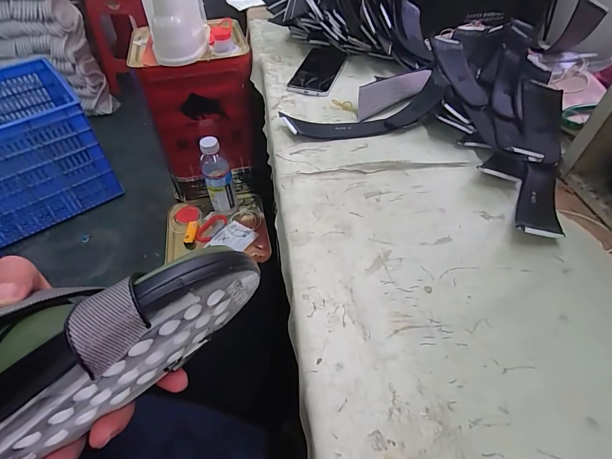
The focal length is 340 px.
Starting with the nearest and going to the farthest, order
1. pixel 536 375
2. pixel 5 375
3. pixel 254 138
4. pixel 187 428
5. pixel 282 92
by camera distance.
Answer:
1. pixel 5 375
2. pixel 536 375
3. pixel 187 428
4. pixel 282 92
5. pixel 254 138

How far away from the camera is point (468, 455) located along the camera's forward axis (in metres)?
0.24

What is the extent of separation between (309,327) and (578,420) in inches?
8.36

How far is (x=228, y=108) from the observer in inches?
29.54

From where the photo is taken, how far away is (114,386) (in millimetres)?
196

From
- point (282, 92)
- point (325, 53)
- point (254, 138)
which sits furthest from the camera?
point (254, 138)

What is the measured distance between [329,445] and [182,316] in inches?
5.59

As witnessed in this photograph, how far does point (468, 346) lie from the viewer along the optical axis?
294 mm

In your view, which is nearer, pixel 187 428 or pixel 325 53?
pixel 187 428

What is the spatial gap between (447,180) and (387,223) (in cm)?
11.1

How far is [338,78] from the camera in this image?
0.61 metres

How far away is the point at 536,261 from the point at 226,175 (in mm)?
627

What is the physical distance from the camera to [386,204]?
409 mm

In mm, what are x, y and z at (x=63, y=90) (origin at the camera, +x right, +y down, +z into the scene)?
(-1041, -600, 1481)

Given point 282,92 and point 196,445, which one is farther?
point 282,92

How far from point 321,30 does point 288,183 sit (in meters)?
0.38

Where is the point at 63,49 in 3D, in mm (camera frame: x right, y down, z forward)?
(-1172, -871, 1669)

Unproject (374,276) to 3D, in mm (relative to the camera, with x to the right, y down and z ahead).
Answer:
(68, 46, 342)

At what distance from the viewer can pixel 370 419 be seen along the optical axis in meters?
0.26

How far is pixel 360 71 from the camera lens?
2.119 ft

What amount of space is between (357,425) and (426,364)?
76 millimetres

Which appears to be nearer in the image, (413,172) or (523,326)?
(523,326)

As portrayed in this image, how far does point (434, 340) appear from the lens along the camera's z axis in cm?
29.7
